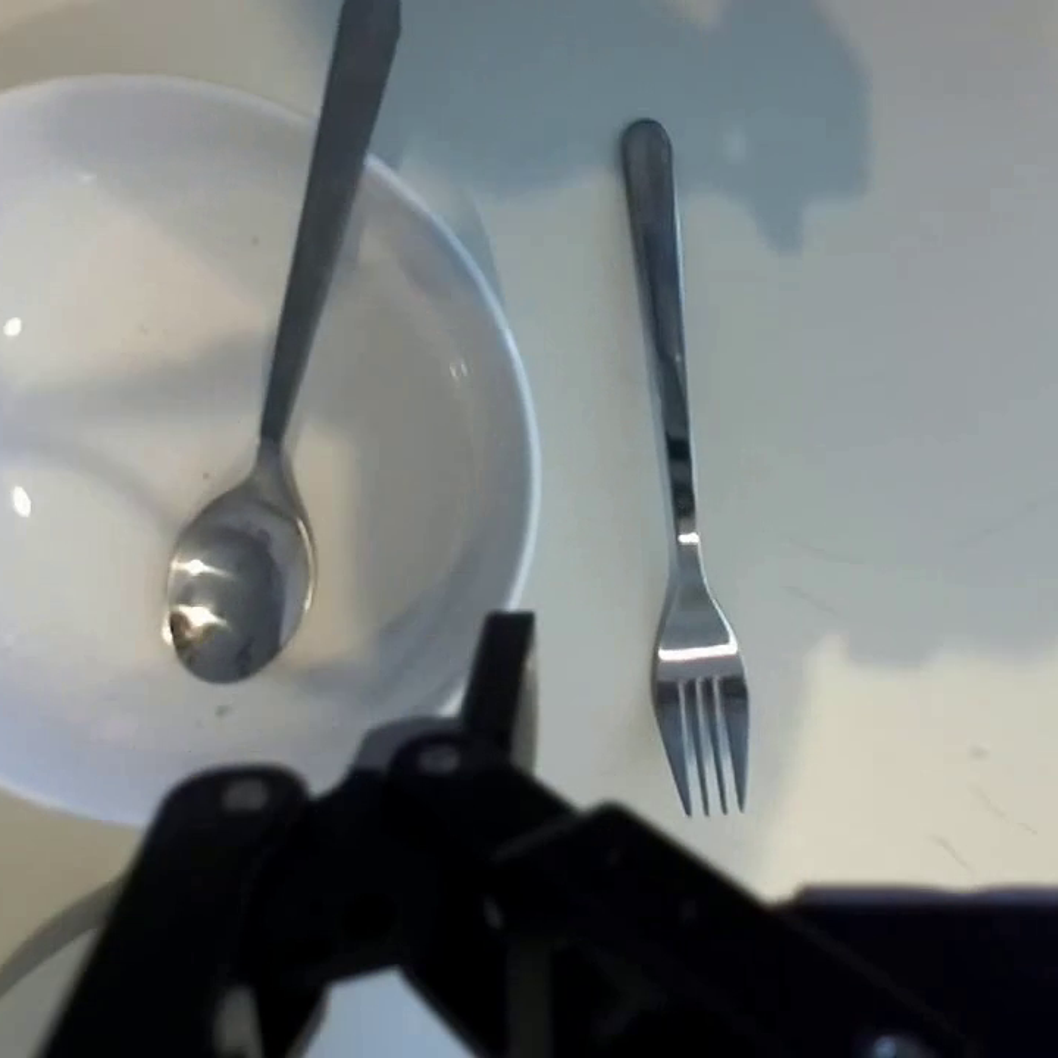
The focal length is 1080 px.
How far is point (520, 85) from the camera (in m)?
0.289
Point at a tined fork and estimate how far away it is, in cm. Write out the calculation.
Location: (682, 469)
Edge pixels: (621, 134), (716, 813)
Apparent size = √((716 - 621)² + (813 - 134)²) = 686 px
Real size ≈ 19.7 cm
Distance = focal length × real size / apparent size = 1080 × 19.7 / 686 = 31.0 cm
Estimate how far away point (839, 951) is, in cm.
7.9
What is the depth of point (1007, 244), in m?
0.298
